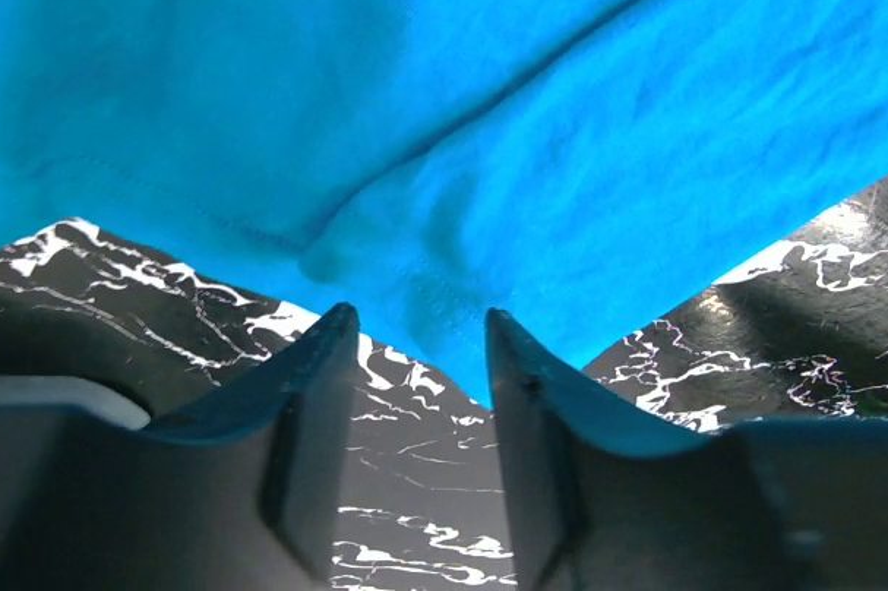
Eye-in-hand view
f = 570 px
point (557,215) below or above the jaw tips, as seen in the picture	above
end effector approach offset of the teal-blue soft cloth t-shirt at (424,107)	2.9 centimeters
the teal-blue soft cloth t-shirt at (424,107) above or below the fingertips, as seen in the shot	above
